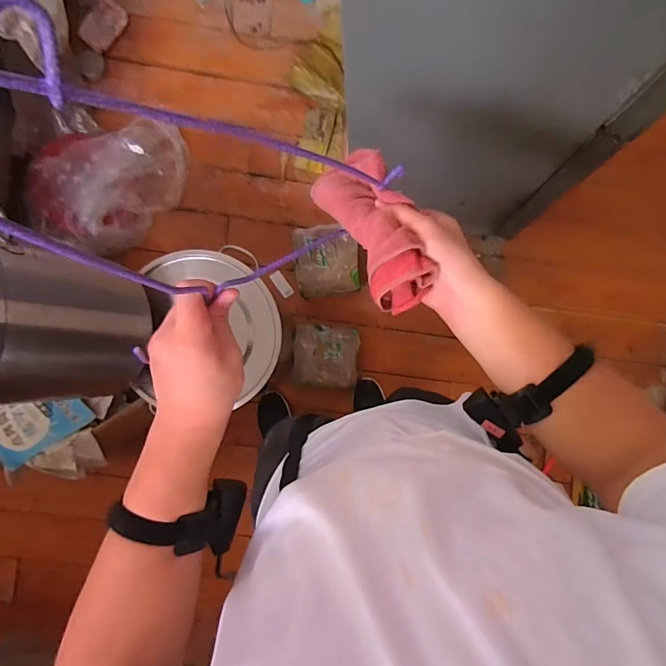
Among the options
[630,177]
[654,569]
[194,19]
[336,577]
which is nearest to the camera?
[654,569]

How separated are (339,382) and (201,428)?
3.187ft

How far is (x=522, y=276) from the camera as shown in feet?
4.749

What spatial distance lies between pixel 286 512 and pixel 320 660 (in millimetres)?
170

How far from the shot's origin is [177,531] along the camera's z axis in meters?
0.363

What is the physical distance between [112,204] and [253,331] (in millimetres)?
728

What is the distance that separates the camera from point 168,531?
14.21 inches

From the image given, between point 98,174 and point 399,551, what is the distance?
4.981 feet

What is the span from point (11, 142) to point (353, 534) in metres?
1.698

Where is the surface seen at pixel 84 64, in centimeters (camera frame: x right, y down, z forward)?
(-77.9, -84.3, 149.8)

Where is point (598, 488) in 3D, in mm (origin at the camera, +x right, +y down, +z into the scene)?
(261, 153, 367)

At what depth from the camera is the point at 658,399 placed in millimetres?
1381

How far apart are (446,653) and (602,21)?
961 mm

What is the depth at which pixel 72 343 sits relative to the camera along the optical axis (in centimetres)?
88.4

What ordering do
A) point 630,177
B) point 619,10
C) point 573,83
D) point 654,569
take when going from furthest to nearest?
point 630,177
point 573,83
point 619,10
point 654,569

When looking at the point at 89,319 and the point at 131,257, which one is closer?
the point at 89,319

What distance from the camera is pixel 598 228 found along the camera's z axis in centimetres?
142.7

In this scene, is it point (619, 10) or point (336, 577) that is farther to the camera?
point (619, 10)

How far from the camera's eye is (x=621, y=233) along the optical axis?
1427mm

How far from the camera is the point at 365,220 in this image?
0.439m

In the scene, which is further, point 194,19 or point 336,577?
point 194,19

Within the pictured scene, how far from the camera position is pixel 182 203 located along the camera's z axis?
1.542 m

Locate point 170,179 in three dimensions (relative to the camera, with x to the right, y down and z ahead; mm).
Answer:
(-535, -506, 1520)
